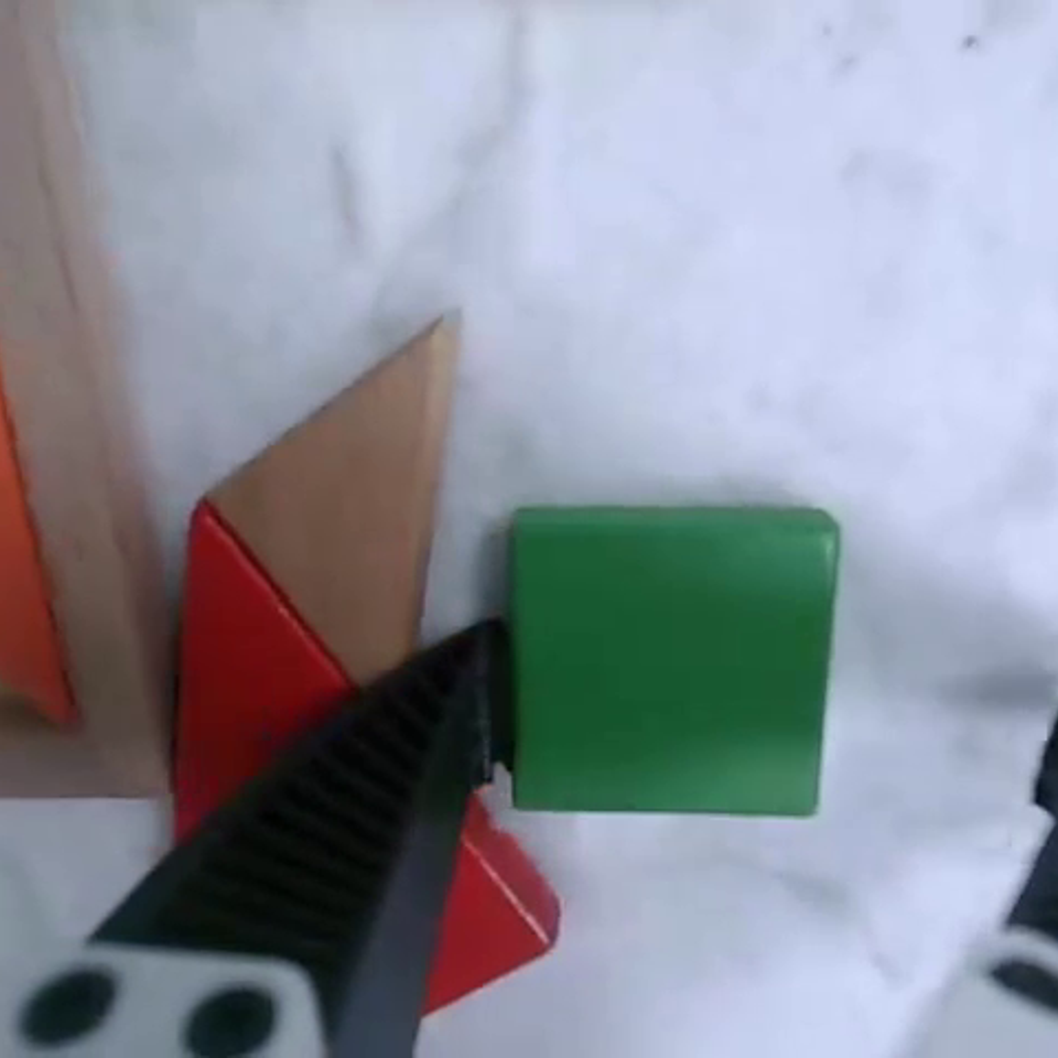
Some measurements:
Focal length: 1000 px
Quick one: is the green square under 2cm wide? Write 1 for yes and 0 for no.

0

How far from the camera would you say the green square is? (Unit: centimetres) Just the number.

10.5

